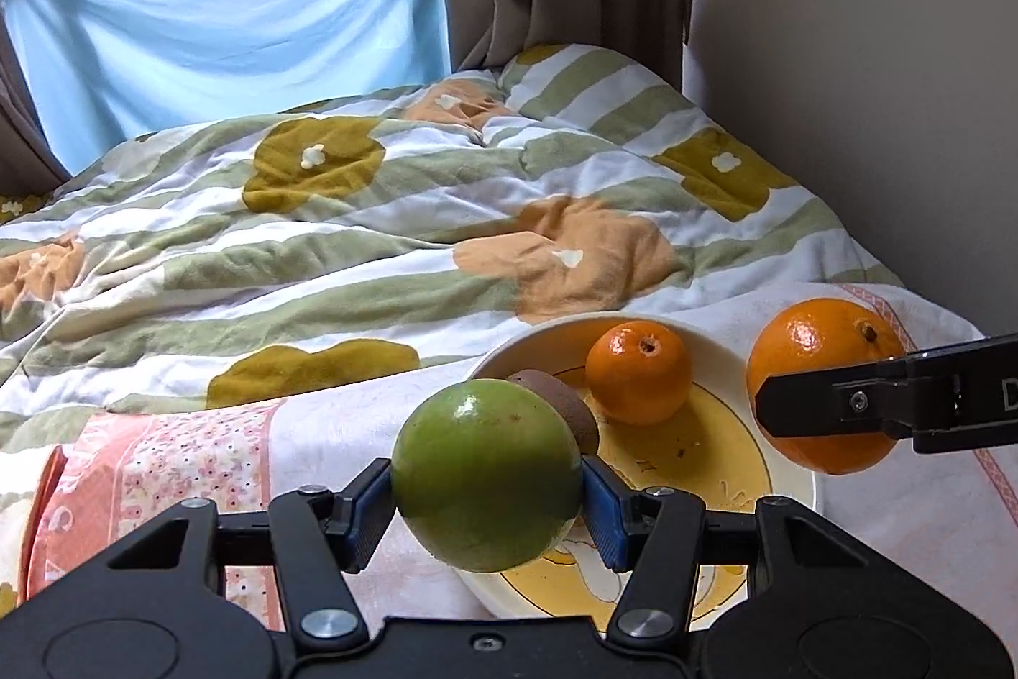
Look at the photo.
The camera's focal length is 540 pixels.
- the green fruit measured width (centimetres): 5
